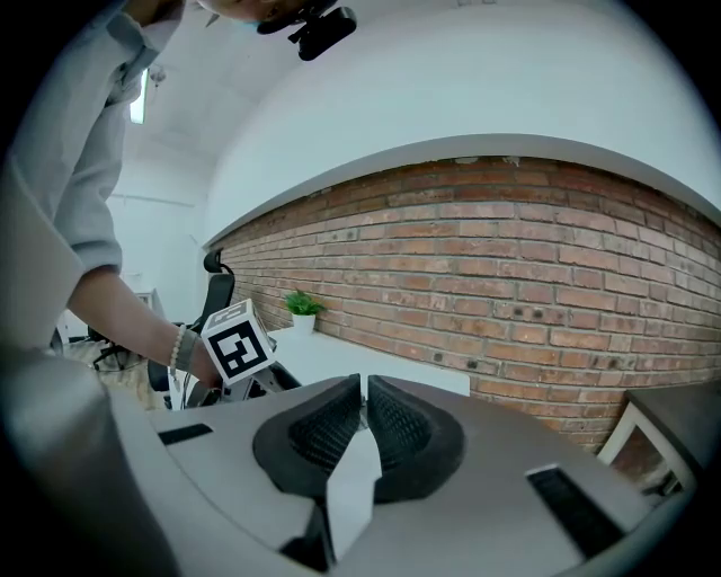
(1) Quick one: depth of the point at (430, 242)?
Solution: Approximately 544 millimetres
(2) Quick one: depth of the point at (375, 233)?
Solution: Approximately 659 millimetres
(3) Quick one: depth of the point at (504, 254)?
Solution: Approximately 424 millimetres
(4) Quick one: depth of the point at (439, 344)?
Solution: Approximately 529 millimetres
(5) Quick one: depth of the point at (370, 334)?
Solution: Approximately 678 millimetres
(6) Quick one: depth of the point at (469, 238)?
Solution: Approximately 479 millimetres
